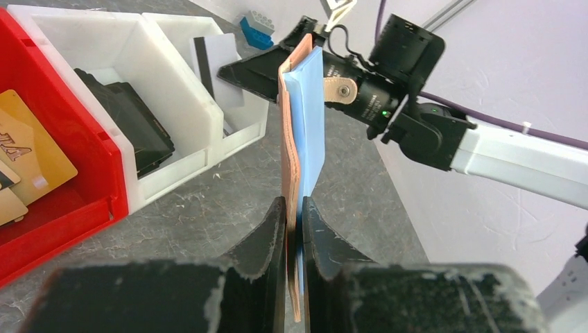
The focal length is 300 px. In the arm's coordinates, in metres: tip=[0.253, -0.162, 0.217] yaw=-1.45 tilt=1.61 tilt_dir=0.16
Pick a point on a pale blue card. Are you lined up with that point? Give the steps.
Pale blue card: pixel (301, 89)
Where the gripper would land if it went straight down: (135, 307)
Offset right in the picture ≈ -0.025 m (measured in the arm's xy plane; from this camera angle, the point appears right of the landing spot)
Offset up in the picture ≈ 0.039 m
Picture right, in the arm's axes = (cos(yaw), sin(yaw)) = (cos(-1.45), sin(-1.45)) = (0.121, -0.993)
Picture up, in the arm's axes = (-sin(yaw), cos(yaw)) = (0.993, 0.121)
Move = offset right * picture right + offset up * picture up = -0.025 * (0.121, -0.993) + 0.039 * (0.993, 0.121) = (0.036, 0.030) m
Goal = tip + move = (0.253, -0.162) + (0.036, 0.030) = (0.289, -0.132) m
Length of the move = sqrt(0.036^2 + 0.030^2) = 0.047 m
Lined up (within 0.02 m)? 0.047 >= 0.02, so no
